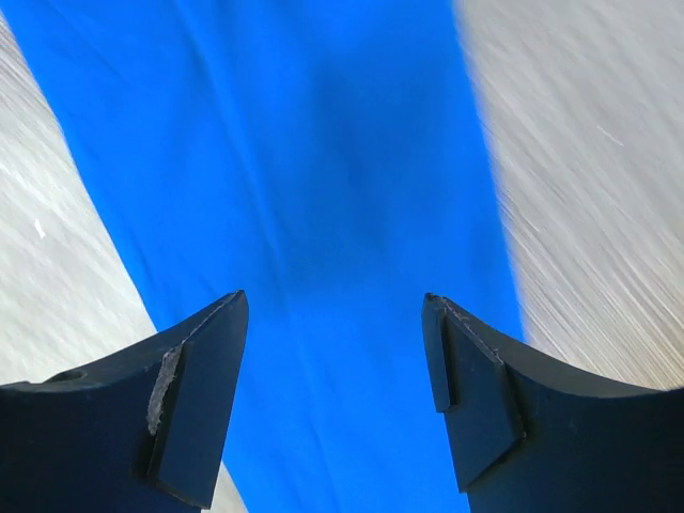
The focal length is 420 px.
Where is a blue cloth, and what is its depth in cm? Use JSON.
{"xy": [283, 150], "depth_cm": 21.3}
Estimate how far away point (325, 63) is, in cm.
20.6
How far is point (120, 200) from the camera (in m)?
0.211
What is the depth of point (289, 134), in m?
0.212
